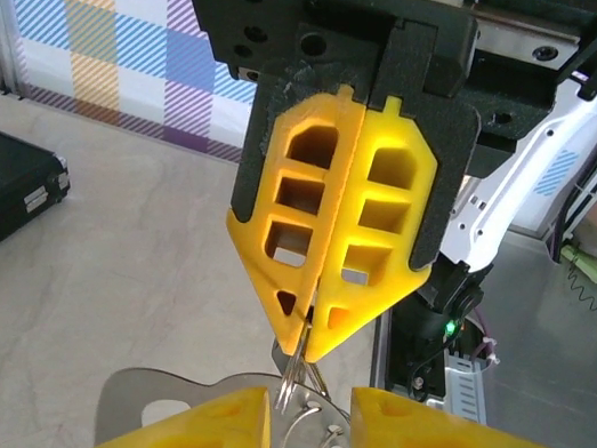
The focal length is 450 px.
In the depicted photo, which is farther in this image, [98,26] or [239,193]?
[98,26]

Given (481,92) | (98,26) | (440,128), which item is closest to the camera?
(440,128)

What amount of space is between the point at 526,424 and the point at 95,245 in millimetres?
566

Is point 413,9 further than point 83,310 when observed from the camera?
No

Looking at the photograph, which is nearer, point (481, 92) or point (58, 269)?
point (481, 92)

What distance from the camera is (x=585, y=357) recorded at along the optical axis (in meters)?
0.601

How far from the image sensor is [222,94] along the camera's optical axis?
2.607 ft

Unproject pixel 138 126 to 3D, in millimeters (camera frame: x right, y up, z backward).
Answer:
(-305, 186, -867)

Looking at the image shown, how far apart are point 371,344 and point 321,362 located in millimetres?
73

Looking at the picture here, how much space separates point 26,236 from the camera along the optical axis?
0.559m

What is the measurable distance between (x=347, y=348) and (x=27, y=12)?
0.765 metres

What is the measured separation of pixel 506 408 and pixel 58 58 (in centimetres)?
90.0

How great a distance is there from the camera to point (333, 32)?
0.106 metres

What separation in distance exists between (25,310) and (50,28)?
21.38 inches

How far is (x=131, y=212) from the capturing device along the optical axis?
2.073 ft

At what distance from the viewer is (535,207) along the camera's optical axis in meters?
0.783

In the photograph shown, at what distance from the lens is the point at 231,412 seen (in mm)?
79

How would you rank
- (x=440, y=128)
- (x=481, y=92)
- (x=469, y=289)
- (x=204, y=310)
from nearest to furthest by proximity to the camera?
(x=440, y=128) → (x=481, y=92) → (x=469, y=289) → (x=204, y=310)

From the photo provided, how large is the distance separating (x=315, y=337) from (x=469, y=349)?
52.8 cm

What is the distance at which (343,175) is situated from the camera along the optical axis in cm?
10.3

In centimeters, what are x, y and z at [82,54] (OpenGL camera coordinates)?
(-38.0, 29.8, -80.4)

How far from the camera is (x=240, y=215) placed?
106 millimetres

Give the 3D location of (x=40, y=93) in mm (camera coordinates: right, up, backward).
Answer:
(-491, 249, -866)
